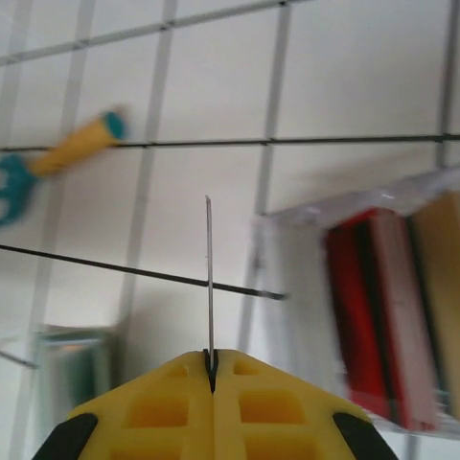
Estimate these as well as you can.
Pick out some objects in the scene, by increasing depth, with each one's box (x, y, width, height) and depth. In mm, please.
- red book: [350, 209, 59, 218]; 161 mm
- red book: [326, 222, 67, 197]; 168 mm

